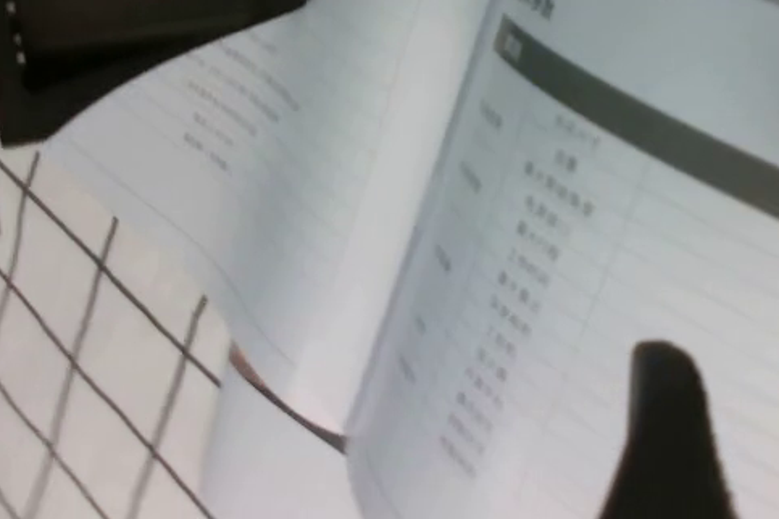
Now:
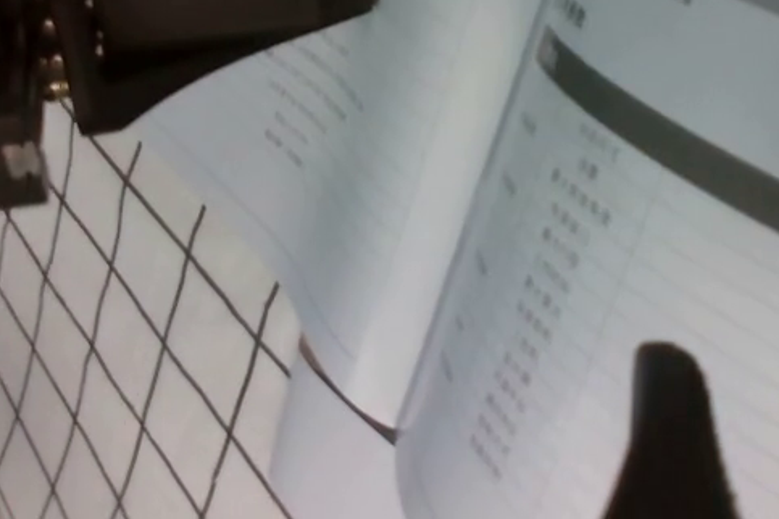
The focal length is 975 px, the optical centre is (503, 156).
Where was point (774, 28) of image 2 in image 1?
[765, 14]
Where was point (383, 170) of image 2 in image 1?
[325, 168]
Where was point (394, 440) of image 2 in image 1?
[343, 447]
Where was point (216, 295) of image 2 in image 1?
[131, 307]
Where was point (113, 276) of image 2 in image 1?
[12, 293]
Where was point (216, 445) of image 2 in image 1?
[138, 464]
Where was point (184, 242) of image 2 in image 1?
[97, 254]
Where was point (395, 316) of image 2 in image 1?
[346, 319]
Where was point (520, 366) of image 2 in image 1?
[495, 362]
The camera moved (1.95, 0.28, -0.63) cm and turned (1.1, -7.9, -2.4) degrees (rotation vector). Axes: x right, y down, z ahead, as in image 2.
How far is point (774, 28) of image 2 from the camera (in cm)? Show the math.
Same point in image 1: (765, 14)
Lens distortion: small
With the camera's turn undone = (765, 14) rotated by (-1.1, 7.9, 2.4) degrees = (920, 41)
Parallax in x = 920 - 774 = 146 px
Pixels from centre = 920 - 503 = 417 px
Depth = (focal length × move right - pixels from centre × move ahead) / parallax = (975 × 1.95 - 417 × (-0.63)) / 146 = (1901.25 - (-262.71)) / 146 = 2163.96 / 146 = 14.8 cm
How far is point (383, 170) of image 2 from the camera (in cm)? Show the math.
Same point in image 1: (325, 168)
Lens distortion: small
With the camera's turn undone = (325, 168) rotated by (-1.1, 7.9, 2.4) degrees = (461, 182)
Parallax in x = 461 - 383 = 78 px
Pixels from centre = 461 - 503 = -42 px
Depth = (focal length × move right - pixels from centre × move ahead) / parallax = (975 × 1.95 - (-42) × (-0.63)) / 78 = (1901.25 - 26.46) / 78 = 1874.79 / 78 = 24.0 cm
